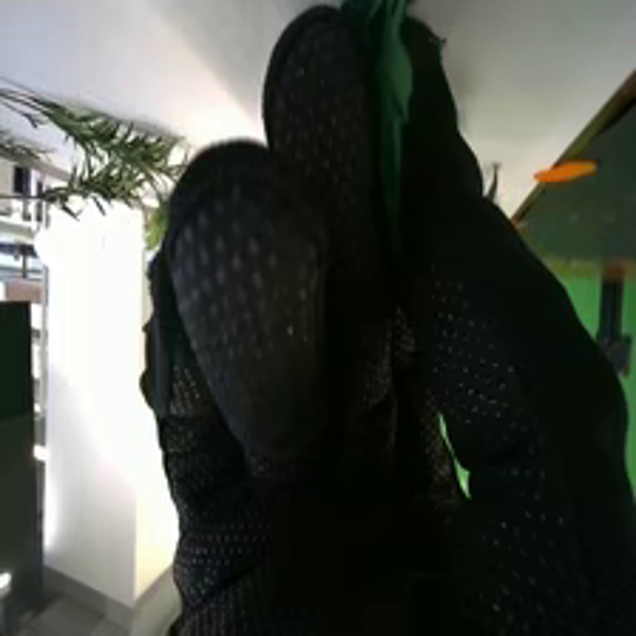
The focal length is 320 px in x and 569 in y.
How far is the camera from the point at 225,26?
0.091 metres

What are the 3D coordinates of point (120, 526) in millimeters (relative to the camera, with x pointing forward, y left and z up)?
(2736, 1725, -1021)

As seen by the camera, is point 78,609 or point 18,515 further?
point 78,609

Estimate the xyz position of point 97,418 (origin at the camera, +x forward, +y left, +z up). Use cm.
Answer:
(278.0, 195.1, -50.6)

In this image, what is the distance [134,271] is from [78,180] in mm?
2928

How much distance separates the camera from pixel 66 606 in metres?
2.852

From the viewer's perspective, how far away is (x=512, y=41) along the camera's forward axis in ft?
0.278

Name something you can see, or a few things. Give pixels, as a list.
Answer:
- green stem (393,106)

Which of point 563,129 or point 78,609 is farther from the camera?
point 78,609

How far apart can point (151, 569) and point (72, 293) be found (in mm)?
1566

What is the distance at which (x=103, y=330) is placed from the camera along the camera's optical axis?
276.8 cm

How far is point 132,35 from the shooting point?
97mm

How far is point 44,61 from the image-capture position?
4.46 inches

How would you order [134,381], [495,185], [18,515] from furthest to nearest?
[134,381] → [18,515] → [495,185]

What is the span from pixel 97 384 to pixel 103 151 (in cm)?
323.8

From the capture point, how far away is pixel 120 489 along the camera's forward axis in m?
2.735

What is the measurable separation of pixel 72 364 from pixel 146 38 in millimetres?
3512

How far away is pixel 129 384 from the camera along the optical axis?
271.8 centimetres
